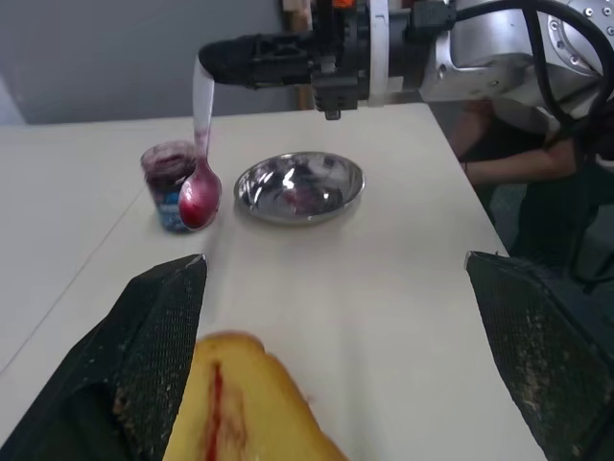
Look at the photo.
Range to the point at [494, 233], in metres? 0.341
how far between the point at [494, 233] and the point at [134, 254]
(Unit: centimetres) 33.8
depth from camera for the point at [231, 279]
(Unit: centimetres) 32.5
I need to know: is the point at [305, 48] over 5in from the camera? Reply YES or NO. YES
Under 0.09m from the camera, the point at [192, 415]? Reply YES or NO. NO
